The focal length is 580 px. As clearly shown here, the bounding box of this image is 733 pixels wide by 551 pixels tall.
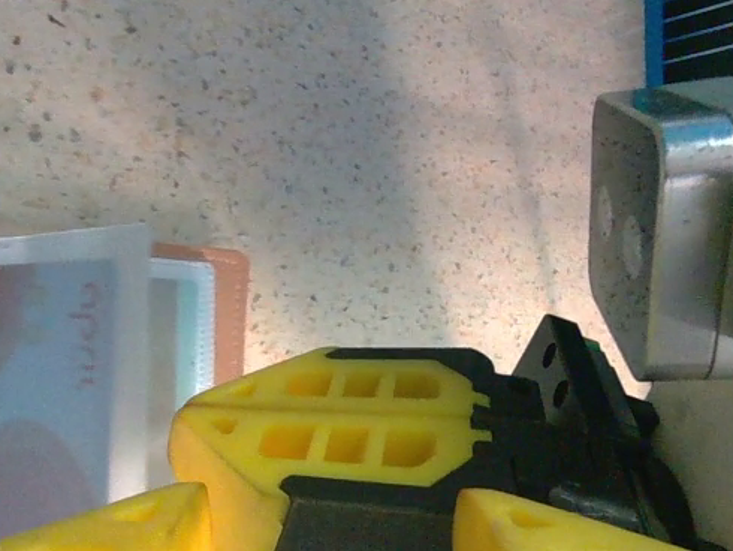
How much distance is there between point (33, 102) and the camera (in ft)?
0.466

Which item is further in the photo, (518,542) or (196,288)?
(196,288)

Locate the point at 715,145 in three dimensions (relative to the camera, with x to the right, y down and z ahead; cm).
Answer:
(4.5, -1.7, 8.0)

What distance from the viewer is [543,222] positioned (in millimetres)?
356

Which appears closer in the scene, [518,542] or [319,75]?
[518,542]

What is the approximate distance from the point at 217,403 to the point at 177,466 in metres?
0.016

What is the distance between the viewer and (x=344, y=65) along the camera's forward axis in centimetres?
22.8

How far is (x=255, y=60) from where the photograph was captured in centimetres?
19.5

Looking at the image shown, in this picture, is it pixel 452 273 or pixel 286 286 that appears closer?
pixel 286 286

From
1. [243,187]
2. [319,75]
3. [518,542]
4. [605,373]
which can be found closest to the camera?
[518,542]

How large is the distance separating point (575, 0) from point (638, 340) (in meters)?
0.365

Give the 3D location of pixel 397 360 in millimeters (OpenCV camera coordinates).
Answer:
(7, 20, 134)

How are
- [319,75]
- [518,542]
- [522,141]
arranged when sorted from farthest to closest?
[522,141] → [319,75] → [518,542]

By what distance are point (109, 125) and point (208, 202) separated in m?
0.037

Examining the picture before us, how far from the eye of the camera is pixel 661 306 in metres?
0.088

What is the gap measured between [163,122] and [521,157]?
0.729 feet

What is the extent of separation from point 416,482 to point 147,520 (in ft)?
0.146

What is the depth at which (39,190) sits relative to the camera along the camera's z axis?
14.2 centimetres

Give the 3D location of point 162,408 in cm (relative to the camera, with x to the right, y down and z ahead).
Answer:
(-5.7, 3.7, 15.6)

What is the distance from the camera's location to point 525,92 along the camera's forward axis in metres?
0.341

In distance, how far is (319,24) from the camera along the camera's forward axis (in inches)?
8.59

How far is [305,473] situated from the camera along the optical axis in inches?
3.99

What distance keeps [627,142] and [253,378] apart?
0.087 m
